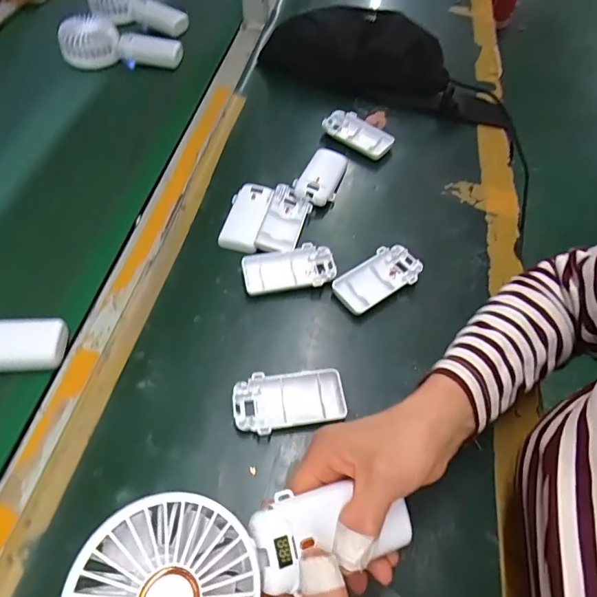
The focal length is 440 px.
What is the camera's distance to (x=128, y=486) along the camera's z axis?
0.344m

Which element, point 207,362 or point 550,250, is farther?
point 550,250

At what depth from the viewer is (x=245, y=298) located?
45.3cm

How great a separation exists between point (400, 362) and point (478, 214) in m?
0.240

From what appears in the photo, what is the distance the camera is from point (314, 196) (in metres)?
0.518

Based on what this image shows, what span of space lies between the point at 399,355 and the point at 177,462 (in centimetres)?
21.8

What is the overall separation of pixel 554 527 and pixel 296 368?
0.228 m

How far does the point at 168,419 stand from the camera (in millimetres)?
380

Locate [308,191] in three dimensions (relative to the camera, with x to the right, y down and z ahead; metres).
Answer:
(0.012, -0.126, 0.520)

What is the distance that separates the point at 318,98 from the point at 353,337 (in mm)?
438

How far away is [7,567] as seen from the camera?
12.37 inches

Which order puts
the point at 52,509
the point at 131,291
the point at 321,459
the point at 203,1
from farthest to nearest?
1. the point at 203,1
2. the point at 131,291
3. the point at 52,509
4. the point at 321,459

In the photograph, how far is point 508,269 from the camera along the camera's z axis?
50.0 cm

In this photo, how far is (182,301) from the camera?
0.444 metres

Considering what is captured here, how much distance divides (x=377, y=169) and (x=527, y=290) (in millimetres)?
296

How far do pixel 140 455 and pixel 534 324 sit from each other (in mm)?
326

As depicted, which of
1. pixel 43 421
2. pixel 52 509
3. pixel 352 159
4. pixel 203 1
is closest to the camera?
pixel 52 509

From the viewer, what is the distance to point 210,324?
17.08 inches

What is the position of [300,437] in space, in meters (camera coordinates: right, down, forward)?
(0.001, 0.117, 0.373)

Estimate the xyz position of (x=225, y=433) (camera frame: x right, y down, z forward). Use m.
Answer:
(-0.062, 0.115, 0.375)

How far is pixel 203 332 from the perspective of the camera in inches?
16.89

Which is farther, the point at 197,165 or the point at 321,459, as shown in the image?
the point at 197,165

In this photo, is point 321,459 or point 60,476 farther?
point 60,476
